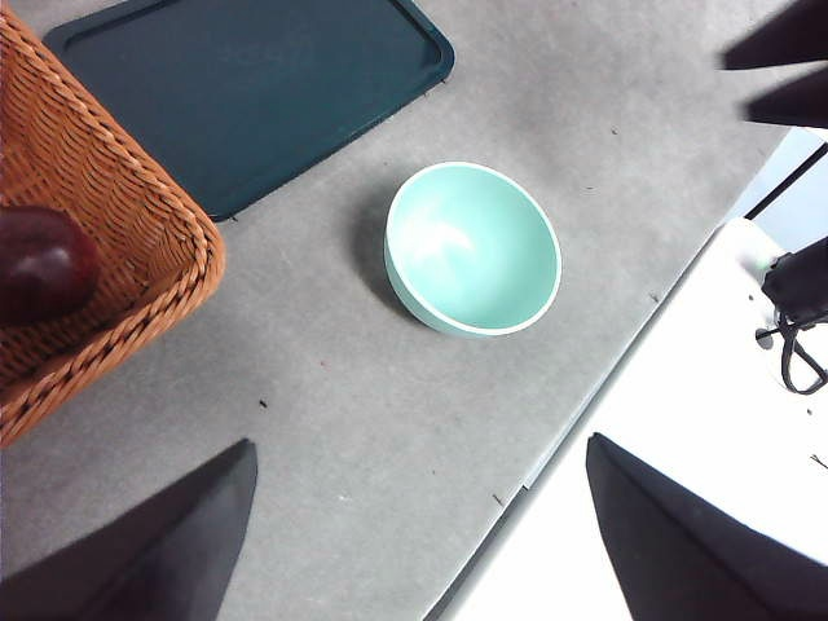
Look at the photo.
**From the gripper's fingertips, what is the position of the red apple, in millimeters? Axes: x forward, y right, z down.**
(159, -179, -51)

